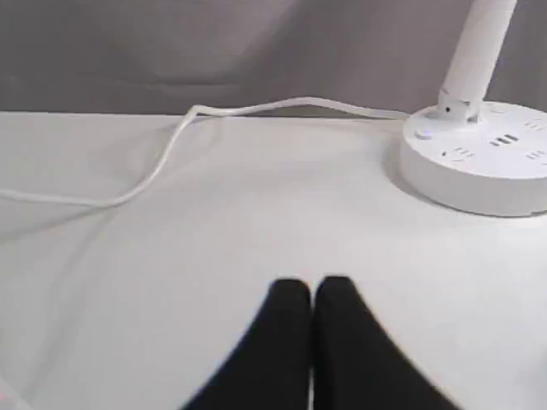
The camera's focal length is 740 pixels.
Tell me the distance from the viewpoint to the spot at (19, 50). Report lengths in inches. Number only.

59.2

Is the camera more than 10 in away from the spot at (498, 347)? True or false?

true

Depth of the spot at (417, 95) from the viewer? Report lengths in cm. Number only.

141.6

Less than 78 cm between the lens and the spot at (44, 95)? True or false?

false

